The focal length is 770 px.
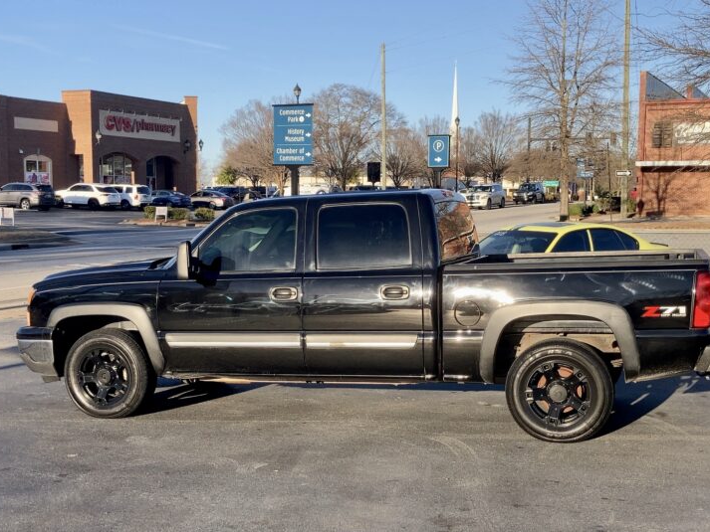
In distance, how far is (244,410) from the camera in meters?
6.73

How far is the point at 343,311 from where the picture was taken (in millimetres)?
5837

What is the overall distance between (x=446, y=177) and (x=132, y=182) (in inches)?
1103

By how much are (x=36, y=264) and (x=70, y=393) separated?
14.6 metres

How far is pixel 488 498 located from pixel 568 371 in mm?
1467

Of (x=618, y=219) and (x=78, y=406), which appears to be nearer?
(x=78, y=406)

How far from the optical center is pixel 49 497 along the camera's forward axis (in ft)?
15.6

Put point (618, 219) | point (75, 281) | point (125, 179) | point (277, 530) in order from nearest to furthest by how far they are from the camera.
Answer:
point (277, 530)
point (75, 281)
point (618, 219)
point (125, 179)

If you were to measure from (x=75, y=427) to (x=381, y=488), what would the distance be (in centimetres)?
280

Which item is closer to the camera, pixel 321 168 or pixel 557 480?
pixel 557 480

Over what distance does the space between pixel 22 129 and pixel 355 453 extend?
54570 millimetres

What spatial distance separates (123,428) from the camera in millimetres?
6208

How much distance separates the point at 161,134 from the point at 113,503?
61539 millimetres

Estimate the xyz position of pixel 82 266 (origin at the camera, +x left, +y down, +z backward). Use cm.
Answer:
(648, 0, -1845)

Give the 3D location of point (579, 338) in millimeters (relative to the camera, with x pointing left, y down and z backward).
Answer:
(-1734, 562, -5901)

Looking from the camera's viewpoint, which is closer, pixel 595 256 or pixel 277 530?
pixel 277 530

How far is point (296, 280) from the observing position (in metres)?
5.95

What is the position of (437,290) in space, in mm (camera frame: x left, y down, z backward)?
(-613, 185, -5681)

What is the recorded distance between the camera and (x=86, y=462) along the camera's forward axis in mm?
5380

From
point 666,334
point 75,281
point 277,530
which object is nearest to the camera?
point 277,530

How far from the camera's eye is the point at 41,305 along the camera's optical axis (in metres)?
6.41

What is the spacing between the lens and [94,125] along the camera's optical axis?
56.2m

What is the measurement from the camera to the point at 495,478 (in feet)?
16.2
